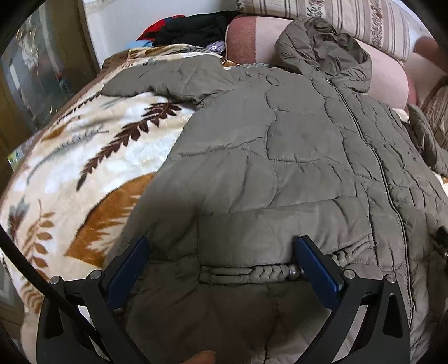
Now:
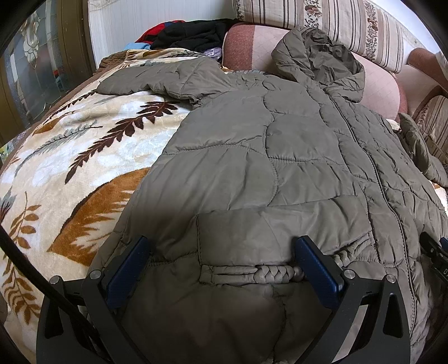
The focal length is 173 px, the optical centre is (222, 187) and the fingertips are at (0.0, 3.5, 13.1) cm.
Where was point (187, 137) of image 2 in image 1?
[190, 141]
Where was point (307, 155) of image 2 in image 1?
[308, 156]
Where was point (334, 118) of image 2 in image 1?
[339, 113]
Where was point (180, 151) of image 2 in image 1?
[183, 157]
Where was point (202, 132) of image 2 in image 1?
[205, 135]
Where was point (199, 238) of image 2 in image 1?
[199, 240]
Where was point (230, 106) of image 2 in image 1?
[233, 106]
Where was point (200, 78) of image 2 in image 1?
[202, 78]
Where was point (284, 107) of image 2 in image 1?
[287, 103]
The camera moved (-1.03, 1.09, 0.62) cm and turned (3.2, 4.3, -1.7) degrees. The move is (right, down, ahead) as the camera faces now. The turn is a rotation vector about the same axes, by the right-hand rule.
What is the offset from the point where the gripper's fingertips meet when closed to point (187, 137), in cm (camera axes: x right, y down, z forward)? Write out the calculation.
Same point in image 1: (190, 141)
Lens distortion: too large to triangulate
Depth ≈ 16.0 cm
Right of the camera ≈ -3.4 cm
Down from the camera ≈ -4.8 cm
From the fingertips = (right, down, depth) - fingertips = (-3.4, -4.8, 16.0) - (0.0, 3.5, 13.1) = (-3.4, -8.3, 2.9) cm
Would the fingertips close on that exact spot? no
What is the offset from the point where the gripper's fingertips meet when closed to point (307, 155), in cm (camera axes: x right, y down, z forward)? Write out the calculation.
Same point in image 1: (308, 156)
Lens distortion: large, but it mostly cancels out here
Without the rotation = (308, 156) rotated by (-3.2, -4.3, 1.7) degrees = (292, 169)
Parallax in x = 292 - 307 = -15 px
Pixels from centre = 292 - 222 = 70 px
Depth = (focal length * move right - pixels from centre * move ahead) / parallax = (173 * (-1.03) - 70 * 0.62) / (-15) = (-178.19 - 43.4) / (-15) = -221.59 / (-15) = 14.8 cm
Right of the camera ≈ 8.1 cm
Down from the camera ≈ -3.0 cm
From the fingertips = (right, down, depth) - fingertips = (8.1, -3.0, 14.8) - (0.0, 3.5, 13.1) = (8.1, -6.5, 1.7) cm
Would the fingertips close on that exact spot? no
